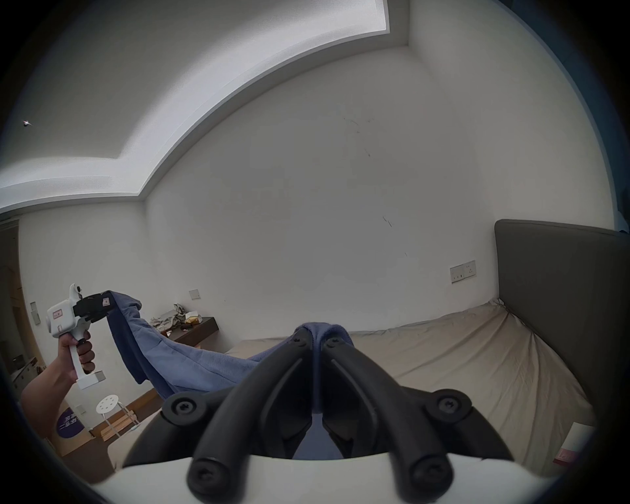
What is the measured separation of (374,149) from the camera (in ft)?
3.00

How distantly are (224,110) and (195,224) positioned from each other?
100.6 centimetres

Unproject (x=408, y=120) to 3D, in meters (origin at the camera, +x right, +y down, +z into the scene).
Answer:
(0.540, -0.763, 0.817)

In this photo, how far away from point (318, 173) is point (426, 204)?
0.64m

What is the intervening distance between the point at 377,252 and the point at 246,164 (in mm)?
1059

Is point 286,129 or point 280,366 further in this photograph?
point 286,129

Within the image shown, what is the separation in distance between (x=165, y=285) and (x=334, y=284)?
205.9cm

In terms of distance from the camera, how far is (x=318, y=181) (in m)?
1.05

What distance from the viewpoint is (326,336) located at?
0.333ft

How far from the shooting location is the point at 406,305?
100.1cm

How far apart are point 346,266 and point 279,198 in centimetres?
59.7

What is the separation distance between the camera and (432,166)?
0.83 m

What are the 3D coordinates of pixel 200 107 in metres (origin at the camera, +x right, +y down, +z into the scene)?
(-1.067, -1.352, 1.172)

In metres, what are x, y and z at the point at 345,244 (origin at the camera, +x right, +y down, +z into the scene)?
(0.176, -0.043, 1.063)

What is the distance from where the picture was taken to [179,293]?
5.531 feet

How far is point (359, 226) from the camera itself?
102.1 cm

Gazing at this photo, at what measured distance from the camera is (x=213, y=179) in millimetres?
1291

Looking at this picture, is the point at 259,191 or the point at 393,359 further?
the point at 259,191

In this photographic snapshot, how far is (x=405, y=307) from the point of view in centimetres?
100.6

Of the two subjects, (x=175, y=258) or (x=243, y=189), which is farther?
(x=175, y=258)

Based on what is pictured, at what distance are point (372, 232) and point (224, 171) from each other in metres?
1.17

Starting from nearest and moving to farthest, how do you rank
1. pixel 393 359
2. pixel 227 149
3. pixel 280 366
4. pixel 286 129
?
pixel 280 366, pixel 393 359, pixel 286 129, pixel 227 149

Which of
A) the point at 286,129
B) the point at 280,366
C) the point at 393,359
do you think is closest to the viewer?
the point at 280,366
